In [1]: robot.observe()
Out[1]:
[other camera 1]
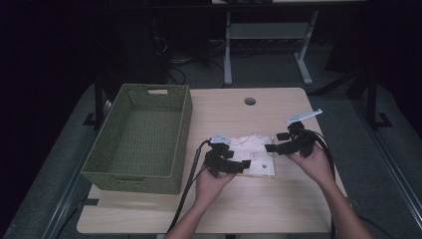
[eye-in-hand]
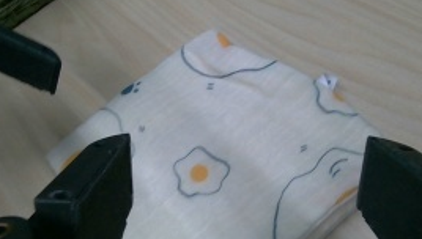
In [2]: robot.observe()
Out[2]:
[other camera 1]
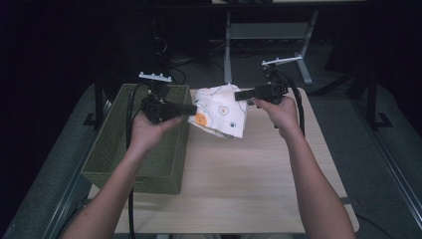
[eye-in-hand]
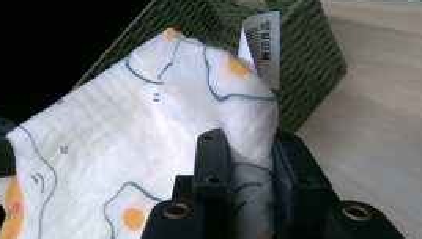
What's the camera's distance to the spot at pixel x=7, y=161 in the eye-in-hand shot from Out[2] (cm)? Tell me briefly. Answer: Estimated at 16.4 cm.
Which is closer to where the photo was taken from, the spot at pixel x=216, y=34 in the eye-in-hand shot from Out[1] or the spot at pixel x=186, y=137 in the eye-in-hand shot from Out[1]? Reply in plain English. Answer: Going with the spot at pixel x=186, y=137 in the eye-in-hand shot from Out[1].
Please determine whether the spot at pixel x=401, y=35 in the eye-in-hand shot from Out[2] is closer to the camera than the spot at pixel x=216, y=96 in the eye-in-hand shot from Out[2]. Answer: no
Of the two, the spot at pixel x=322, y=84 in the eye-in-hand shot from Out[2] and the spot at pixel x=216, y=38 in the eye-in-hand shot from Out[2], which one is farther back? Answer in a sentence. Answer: The spot at pixel x=216, y=38 in the eye-in-hand shot from Out[2] is the more distant one.
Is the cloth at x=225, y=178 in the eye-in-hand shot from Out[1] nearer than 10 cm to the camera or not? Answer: no
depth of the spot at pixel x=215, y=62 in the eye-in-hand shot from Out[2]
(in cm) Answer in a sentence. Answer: The spot at pixel x=215, y=62 in the eye-in-hand shot from Out[2] sits about 13.6 cm away.
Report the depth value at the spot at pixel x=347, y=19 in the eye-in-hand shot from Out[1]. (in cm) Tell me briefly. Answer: Maybe 23.8 cm.
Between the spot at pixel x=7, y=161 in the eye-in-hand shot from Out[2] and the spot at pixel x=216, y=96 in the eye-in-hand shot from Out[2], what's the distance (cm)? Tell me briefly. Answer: About 11.1 cm apart.
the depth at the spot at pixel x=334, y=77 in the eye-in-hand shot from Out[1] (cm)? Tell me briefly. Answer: Approximately 20.1 cm.
